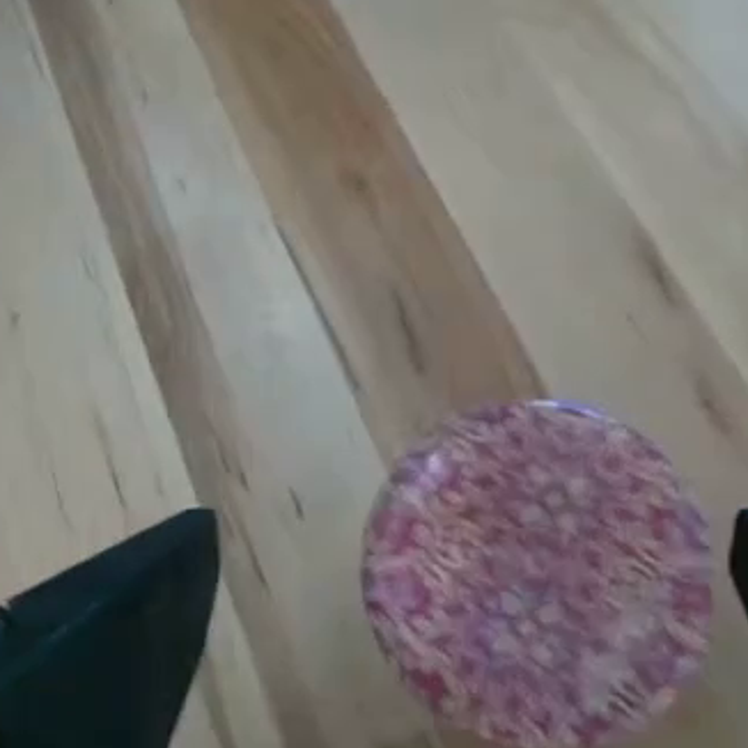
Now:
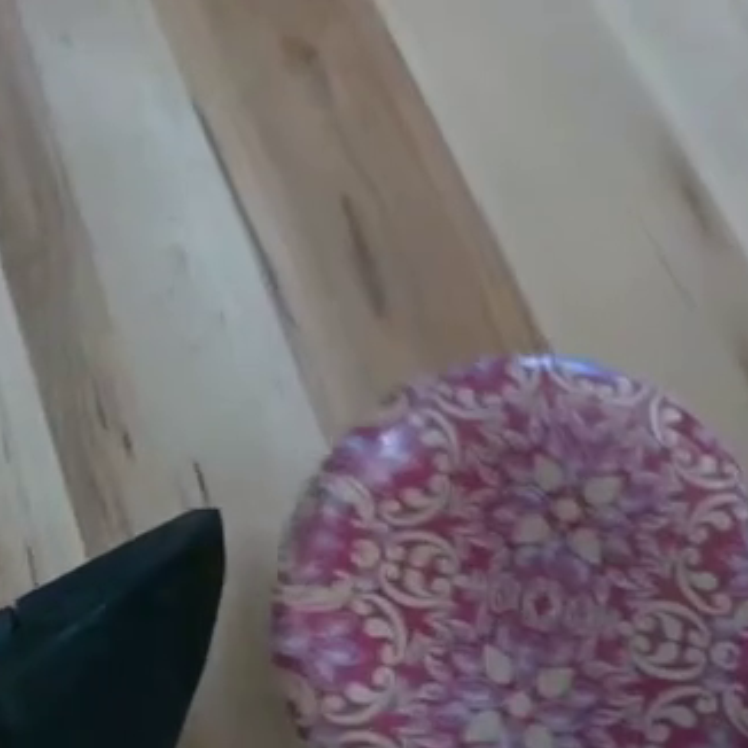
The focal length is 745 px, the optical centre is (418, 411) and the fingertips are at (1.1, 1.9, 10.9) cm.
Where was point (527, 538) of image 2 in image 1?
[528, 520]
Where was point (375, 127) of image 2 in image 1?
[412, 235]
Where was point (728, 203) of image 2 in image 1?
[683, 272]
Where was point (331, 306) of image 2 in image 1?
[384, 369]
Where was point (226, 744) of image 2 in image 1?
[320, 668]
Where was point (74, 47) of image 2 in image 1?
[188, 189]
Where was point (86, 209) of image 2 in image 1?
[204, 310]
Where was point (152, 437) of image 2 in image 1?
[260, 474]
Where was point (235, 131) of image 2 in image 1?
[308, 245]
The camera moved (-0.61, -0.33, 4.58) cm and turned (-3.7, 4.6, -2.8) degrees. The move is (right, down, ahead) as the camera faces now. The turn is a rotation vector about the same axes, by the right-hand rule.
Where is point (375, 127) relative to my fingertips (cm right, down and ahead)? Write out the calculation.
In image 1: (412, 235)
Lens distortion: small
With the camera's turn undone = (412, 235) rotated by (3.7, -4.6, 2.8) degrees = (361, 181)
Parallax in y = 181 - 127 = 54 px
Pixels from centre = 181 - 411 = -230 px
Depth = (focal length * move down - pixels from centre * move ahead) / parallax = (745 * (-0.33) - (-230) * 4.58) / 54 = (-245.85 - (-1053.4)) / 54 = 807.55 / 54 = 15.0 cm
Right of the camera = (x - centre x) * depth / focal length = (375 - 418) * 15.0 / 745 = -0.9 cm
Down from the camera = (y - centre y) * depth / focal length = (127 - 411) * 15.0 / 745 = -5.7 cm
From the fingertips = (right, down, depth) - fingertips = (-0.9, -5.7, 15.0) - (1.1, 1.9, 10.9) = (-2.0, -7.6, 4.1) cm
Between the fingers? no
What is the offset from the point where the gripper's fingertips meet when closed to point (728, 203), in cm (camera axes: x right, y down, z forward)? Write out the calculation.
In image 1: (683, 272)
Lens distortion: small
With the camera's turn undone = (683, 272) rotated by (3.7, -4.6, 2.8) degrees = (628, 237)
Parallax in x = 628 - 728 = -100 px
Pixels from centre = 628 - 418 = 210 px
Depth = (focal length * move right - pixels from centre * move ahead) / parallax = (745 * (-0.61) - 210 * 4.58) / (-100) = (-454.45 - 961.8) / (-100) = -1416.25 / (-100) = 14.2 cm
Right of the camera = (x - centre x) * depth / focal length = (728 - 418) * 14.2 / 745 = 5.9 cm
Down from the camera = (y - centre y) * depth / focal length = (203 - 411) * 14.2 / 745 = -4.0 cm
From the fingertips = (right, down, depth) - fingertips = (5.9, -4.0, 14.2) - (1.1, 1.9, 10.9) = (4.8, -5.9, 3.3) cm
Between the fingers? no
